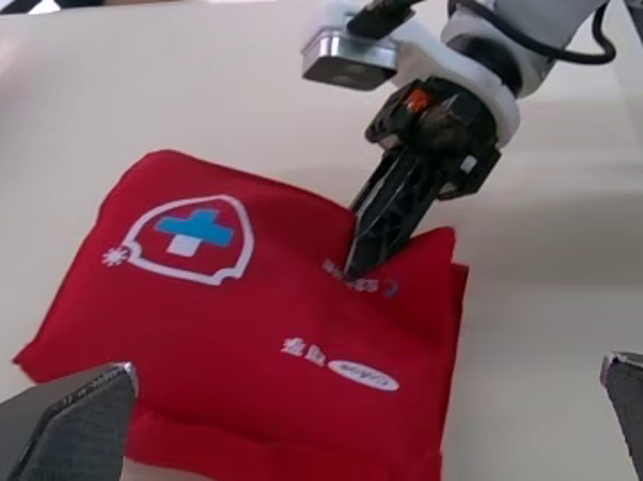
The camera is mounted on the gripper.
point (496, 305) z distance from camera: 361 mm.
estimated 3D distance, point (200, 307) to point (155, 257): 35 mm.
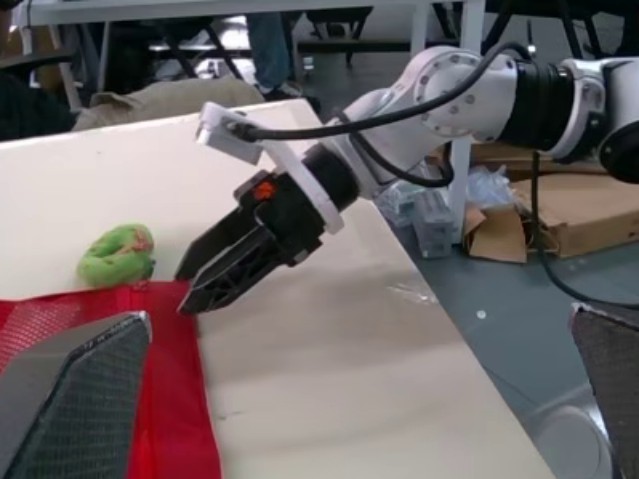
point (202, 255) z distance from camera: 413 mm.
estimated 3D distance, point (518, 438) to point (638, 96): 233 mm.
